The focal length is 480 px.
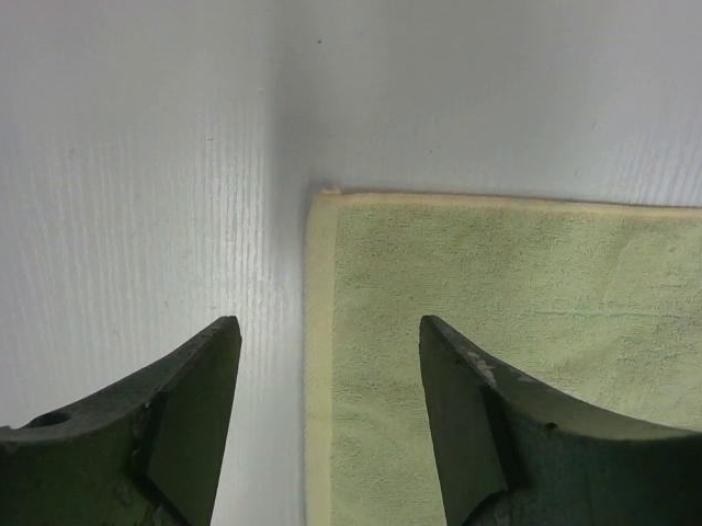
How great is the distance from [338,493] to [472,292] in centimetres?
13.9

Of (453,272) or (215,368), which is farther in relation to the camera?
(453,272)

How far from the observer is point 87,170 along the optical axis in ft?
0.68

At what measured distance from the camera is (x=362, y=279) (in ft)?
0.75

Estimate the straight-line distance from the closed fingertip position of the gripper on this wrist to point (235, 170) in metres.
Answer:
0.10

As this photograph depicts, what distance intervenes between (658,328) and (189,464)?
0.792 feet

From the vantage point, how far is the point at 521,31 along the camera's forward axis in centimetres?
19.9

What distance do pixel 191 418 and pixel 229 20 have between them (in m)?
0.17

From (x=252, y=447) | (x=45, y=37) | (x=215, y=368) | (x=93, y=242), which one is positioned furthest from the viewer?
(x=252, y=447)

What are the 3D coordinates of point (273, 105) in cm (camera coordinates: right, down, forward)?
(-3.4, -6.8, 20.4)

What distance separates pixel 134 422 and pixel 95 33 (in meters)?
0.19

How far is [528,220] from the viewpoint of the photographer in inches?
8.81

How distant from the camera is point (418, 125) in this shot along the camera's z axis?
20.9 centimetres

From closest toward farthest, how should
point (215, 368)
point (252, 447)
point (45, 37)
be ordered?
point (215, 368)
point (45, 37)
point (252, 447)

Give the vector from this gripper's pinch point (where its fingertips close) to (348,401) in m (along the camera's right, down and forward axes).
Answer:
(0.006, 0.054, 0.101)

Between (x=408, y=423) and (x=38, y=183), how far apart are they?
0.711ft

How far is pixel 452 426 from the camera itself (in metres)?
0.11

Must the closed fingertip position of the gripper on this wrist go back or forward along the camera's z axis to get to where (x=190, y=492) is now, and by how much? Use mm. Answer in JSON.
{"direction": "back", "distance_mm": 55}

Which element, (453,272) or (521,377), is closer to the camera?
(521,377)

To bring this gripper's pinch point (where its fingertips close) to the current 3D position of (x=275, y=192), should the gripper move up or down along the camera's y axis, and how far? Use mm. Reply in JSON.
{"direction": "up", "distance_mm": 51}

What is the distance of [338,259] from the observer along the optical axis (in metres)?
0.23

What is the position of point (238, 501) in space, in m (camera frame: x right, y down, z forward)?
(-0.065, 0.137, 0.268)

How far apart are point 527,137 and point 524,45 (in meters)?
0.04

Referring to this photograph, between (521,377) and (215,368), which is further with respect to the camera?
(215,368)

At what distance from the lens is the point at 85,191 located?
0.692ft

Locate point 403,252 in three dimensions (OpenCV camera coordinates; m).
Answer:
(0.024, -0.005, 0.225)

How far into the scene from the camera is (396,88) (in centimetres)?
20.4
